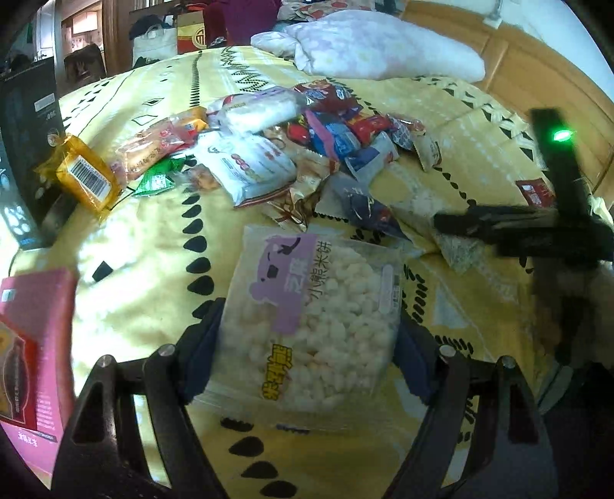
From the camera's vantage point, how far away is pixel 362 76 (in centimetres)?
52.0

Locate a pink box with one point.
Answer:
[35,346]

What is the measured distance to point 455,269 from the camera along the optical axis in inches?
7.03

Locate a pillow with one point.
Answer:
[384,46]

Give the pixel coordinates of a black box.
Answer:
(31, 154)

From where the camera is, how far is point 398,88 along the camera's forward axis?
0.49 metres

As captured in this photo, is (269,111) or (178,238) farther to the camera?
(269,111)

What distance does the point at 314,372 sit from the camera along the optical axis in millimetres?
77

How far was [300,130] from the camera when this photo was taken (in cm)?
21.3

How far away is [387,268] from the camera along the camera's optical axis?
9.7 centimetres

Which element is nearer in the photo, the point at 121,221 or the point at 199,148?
the point at 121,221

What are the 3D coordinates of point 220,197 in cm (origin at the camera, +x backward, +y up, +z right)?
(-19.8, 4.1, -7.4)

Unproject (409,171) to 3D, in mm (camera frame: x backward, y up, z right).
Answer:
(-268, 92, 135)

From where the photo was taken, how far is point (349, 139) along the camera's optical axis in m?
0.22

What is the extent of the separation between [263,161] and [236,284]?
149mm

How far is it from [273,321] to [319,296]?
0.02m

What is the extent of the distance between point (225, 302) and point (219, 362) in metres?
0.03

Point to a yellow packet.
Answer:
[86,177]

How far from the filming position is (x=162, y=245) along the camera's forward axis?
16.1 centimetres

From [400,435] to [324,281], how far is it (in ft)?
0.35
